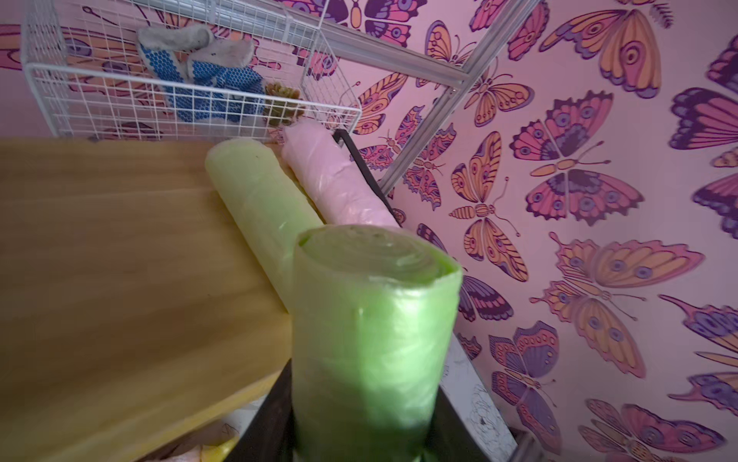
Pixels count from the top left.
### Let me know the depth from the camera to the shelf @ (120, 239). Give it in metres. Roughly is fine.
Approximately 0.17 metres.

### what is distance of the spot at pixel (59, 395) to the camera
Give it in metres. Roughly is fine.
Approximately 0.12 metres.

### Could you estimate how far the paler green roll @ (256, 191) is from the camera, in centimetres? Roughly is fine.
Approximately 18 centimetres.

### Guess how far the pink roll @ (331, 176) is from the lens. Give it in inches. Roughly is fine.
Approximately 9 inches.

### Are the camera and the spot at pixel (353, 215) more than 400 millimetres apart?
No.

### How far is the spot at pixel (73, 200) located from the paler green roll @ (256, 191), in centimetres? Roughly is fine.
Approximately 11 centimetres.

